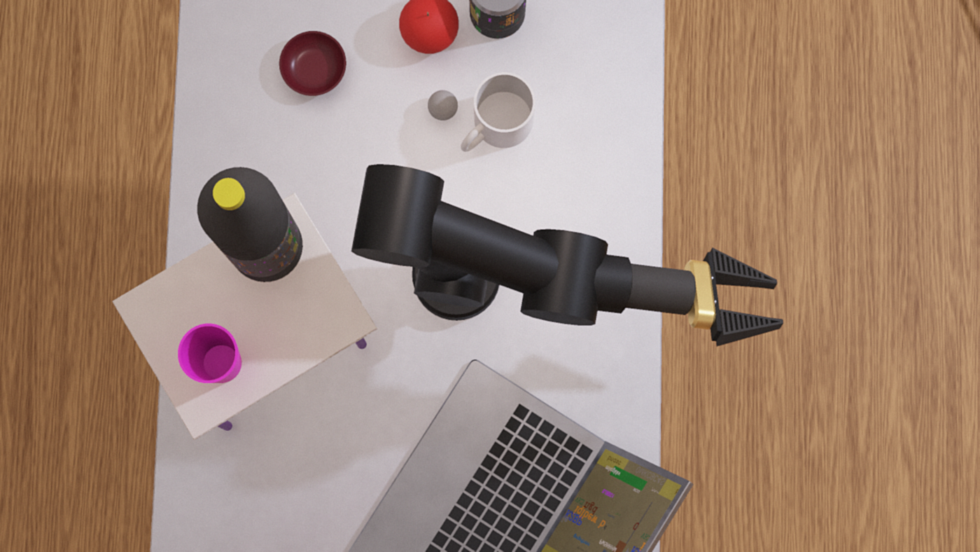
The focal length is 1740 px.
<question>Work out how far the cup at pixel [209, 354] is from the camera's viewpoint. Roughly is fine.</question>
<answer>2.0 m.</answer>
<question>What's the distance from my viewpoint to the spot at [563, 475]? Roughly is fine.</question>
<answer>2.2 m.</answer>
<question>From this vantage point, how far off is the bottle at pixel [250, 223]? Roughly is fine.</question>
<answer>1.8 m.</answer>
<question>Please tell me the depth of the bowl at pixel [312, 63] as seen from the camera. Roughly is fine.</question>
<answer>2.3 m.</answer>
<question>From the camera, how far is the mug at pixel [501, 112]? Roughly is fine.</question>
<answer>2.3 m.</answer>
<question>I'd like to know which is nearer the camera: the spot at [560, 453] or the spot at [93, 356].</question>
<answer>The spot at [560, 453].</answer>
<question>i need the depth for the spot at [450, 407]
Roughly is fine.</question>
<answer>2.2 m.</answer>
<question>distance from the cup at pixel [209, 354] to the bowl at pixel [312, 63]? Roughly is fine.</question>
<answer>0.5 m.</answer>
